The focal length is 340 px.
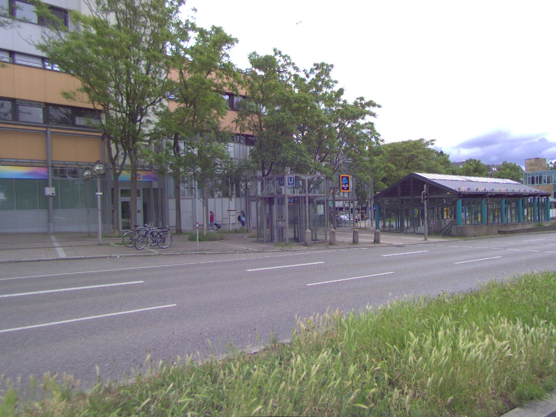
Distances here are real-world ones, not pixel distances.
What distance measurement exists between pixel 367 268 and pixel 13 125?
2431cm

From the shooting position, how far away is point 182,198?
28.9m

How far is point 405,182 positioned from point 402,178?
99 cm

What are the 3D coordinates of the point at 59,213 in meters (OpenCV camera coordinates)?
(-15.15, 0.33, 24.05)

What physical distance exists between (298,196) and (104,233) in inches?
482

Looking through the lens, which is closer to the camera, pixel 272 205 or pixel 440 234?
pixel 272 205

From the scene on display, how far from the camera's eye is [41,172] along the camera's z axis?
70.4ft

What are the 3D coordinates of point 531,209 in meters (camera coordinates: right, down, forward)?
(23.79, 0.07, 31.65)

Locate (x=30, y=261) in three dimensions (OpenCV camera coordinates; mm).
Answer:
(-8761, 1817, 12251)

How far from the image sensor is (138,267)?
11.1 m

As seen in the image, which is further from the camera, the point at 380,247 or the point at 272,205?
the point at 272,205

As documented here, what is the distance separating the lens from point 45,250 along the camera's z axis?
14463 millimetres

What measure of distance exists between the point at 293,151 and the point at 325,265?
35.5 ft

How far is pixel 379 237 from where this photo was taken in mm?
20604

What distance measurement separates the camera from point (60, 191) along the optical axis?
24.1 m

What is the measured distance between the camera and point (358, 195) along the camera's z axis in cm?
3480

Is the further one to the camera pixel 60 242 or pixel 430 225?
pixel 430 225

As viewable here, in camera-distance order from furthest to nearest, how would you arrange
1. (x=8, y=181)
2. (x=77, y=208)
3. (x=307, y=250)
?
(x=77, y=208), (x=8, y=181), (x=307, y=250)

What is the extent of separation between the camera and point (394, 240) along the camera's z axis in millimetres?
18966

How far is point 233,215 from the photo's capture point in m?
30.6

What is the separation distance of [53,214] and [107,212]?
3904 millimetres

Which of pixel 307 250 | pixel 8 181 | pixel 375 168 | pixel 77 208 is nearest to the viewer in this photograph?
pixel 307 250

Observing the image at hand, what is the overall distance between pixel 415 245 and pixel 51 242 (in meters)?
17.8
